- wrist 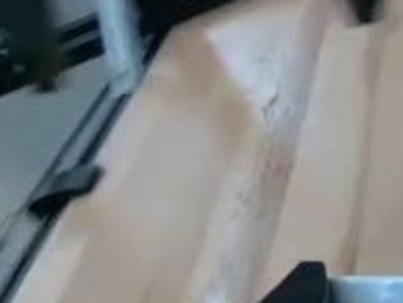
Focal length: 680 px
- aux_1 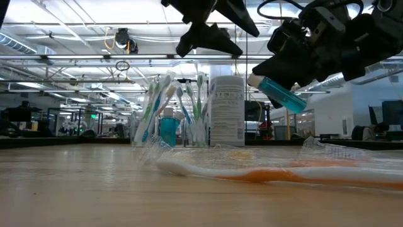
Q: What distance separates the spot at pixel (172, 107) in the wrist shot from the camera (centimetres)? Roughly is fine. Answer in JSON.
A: {"result_cm": 52}
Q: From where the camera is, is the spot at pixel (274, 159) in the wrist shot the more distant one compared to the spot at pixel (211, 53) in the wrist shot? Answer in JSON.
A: {"result": false}
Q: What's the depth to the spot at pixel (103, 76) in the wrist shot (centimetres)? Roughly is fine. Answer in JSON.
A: {"result_cm": 65}
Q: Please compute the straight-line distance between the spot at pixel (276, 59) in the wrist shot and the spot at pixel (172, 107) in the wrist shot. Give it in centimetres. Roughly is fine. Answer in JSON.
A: {"result_cm": 9}
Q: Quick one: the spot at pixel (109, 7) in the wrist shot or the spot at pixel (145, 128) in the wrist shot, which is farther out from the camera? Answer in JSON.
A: {"result": "spot at pixel (109, 7) in the wrist shot"}
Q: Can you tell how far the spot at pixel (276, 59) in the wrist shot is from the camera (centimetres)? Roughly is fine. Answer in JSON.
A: {"result_cm": 49}
